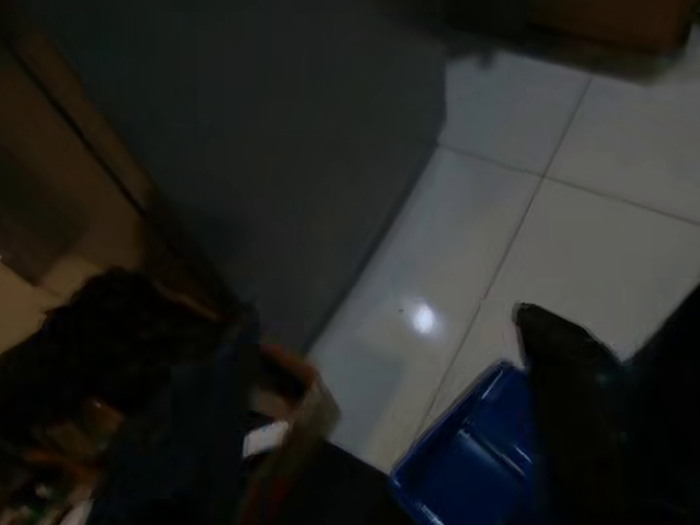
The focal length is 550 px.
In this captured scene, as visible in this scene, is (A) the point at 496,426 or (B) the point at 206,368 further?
(A) the point at 496,426

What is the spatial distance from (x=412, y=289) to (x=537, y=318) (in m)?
0.771

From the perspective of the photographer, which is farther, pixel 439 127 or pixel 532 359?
pixel 439 127

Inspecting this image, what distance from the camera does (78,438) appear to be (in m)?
0.579

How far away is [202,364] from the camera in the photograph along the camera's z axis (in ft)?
0.292

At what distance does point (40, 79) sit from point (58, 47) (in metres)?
0.047

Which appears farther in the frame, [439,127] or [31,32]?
[439,127]

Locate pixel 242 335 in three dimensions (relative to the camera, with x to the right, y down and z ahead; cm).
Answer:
(-2.0, 1.3, 10.2)

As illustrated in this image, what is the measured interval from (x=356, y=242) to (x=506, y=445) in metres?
0.347

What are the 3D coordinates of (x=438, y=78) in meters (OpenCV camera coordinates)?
(0.135, -0.282, 0.848)

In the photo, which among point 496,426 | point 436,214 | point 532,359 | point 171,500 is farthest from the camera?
point 436,214

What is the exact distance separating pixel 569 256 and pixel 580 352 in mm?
821

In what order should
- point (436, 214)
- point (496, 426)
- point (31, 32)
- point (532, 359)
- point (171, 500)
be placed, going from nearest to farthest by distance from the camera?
point (171, 500) → point (532, 359) → point (31, 32) → point (496, 426) → point (436, 214)

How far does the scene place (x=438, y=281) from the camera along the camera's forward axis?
86.9 cm

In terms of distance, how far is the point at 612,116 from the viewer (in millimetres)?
961

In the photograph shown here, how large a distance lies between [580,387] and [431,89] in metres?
0.817

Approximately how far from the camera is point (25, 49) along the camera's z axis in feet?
1.081

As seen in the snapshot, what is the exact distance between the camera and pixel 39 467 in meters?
0.617

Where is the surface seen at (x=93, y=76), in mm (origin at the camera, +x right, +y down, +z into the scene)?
(-163, -117, 347)

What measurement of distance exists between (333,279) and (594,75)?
637 millimetres

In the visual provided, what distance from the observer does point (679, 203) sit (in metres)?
0.859

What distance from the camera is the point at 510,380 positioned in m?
0.775

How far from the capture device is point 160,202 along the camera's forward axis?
1.478 ft
